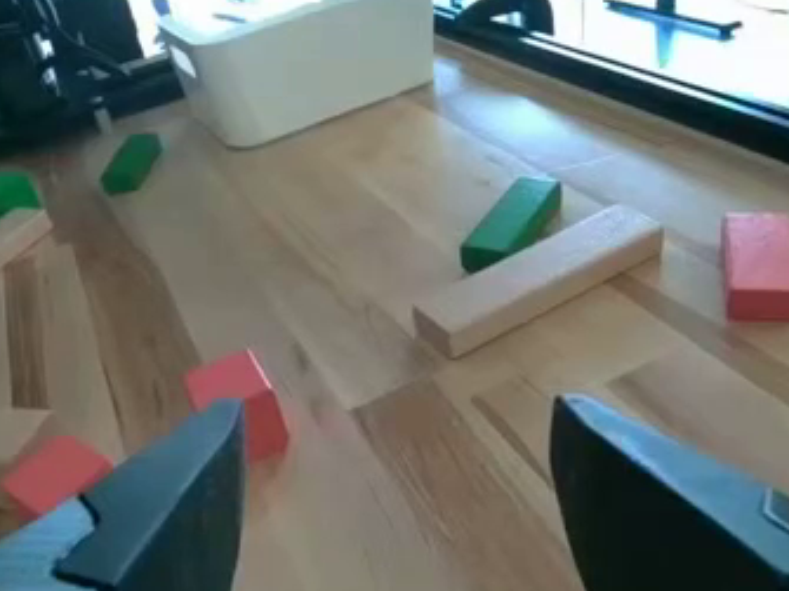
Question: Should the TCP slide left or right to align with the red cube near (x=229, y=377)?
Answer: Left.

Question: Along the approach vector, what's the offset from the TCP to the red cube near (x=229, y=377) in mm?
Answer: 169 millimetres.

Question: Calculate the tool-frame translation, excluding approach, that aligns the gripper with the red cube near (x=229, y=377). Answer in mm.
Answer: 52 millimetres to the left / 78 millimetres down.

